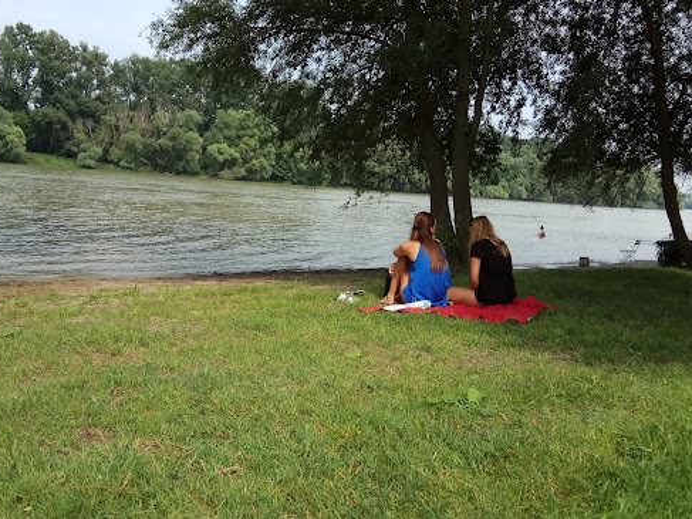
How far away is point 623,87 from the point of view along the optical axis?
15.1m

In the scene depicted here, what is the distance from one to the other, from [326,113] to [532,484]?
11.9m

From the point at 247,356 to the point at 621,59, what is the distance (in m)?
14.0

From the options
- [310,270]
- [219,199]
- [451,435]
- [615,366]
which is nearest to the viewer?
[451,435]

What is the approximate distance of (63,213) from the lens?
1135 inches

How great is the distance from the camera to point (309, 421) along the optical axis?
3828mm

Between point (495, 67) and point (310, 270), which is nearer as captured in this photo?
point (495, 67)

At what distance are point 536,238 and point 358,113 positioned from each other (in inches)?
1037

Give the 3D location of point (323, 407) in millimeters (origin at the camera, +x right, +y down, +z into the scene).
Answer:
(-163, 1037, 4081)

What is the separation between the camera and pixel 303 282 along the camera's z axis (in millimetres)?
12146

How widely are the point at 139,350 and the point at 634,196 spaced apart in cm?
1694

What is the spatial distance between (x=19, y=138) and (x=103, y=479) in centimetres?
8629

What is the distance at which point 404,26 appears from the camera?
13.0 meters

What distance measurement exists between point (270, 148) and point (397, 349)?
12155 millimetres

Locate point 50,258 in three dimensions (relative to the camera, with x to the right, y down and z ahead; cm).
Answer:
(-898, -4, 1708)

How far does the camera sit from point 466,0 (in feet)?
38.7

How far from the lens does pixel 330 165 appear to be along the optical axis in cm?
1573

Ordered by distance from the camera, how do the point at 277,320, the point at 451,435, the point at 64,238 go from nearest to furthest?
the point at 451,435 → the point at 277,320 → the point at 64,238

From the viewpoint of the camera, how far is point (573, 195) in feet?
63.0

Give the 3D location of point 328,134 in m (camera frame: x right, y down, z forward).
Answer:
(-0.43, -3.06, 14.25)

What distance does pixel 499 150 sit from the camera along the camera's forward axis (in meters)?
15.8

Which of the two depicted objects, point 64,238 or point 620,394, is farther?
point 64,238

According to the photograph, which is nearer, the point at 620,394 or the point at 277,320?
the point at 620,394
